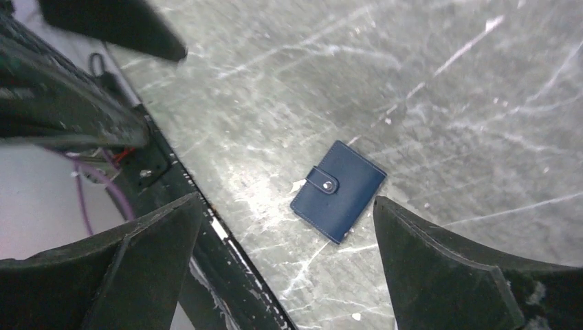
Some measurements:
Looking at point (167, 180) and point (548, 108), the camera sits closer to point (548, 108).
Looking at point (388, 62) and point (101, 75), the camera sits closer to point (388, 62).
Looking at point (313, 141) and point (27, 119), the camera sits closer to point (27, 119).
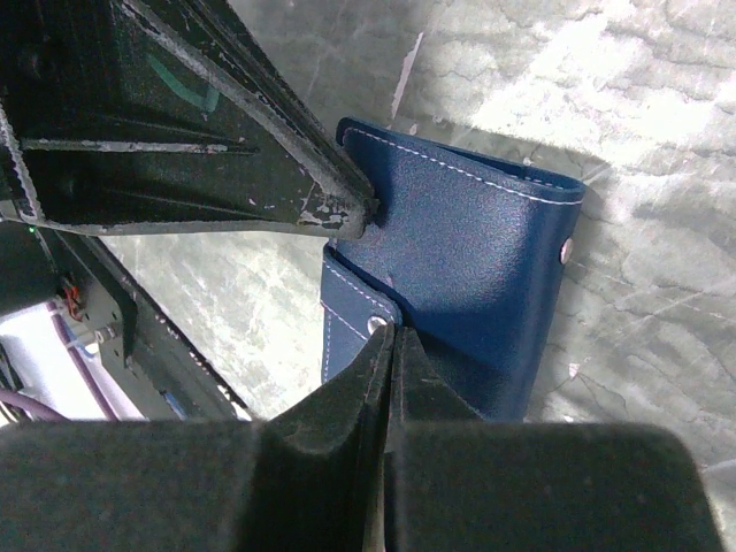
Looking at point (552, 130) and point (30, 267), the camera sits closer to point (552, 130).
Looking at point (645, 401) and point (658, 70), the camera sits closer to point (658, 70).
